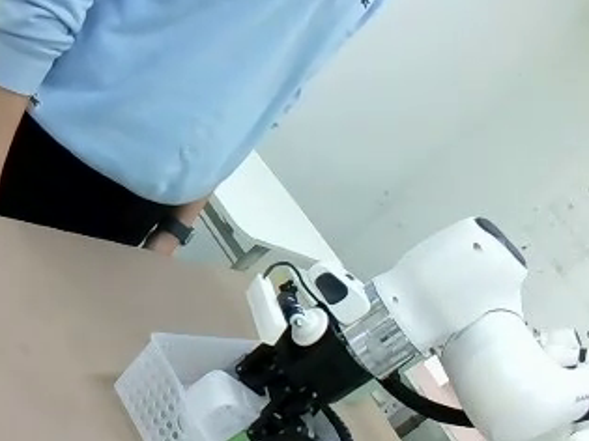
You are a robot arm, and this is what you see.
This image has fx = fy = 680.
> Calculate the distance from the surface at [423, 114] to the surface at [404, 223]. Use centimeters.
roughly 66.3 cm
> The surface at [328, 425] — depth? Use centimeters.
Roughly 74.8 cm.
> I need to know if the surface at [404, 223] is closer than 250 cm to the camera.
No.
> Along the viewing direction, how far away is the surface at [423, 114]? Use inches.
Estimated at 128.3 in.
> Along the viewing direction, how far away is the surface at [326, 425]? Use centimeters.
74.8 cm, roughly.
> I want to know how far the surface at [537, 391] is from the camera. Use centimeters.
The depth is 60.1 cm.
